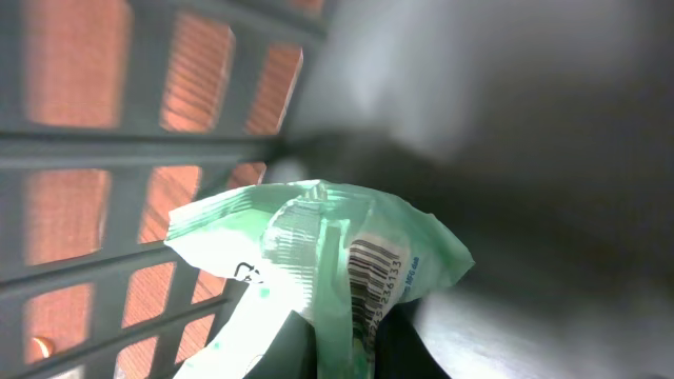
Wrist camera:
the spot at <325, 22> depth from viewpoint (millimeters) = 96
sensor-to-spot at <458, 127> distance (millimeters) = 94
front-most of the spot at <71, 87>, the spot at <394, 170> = spot at <71, 87>
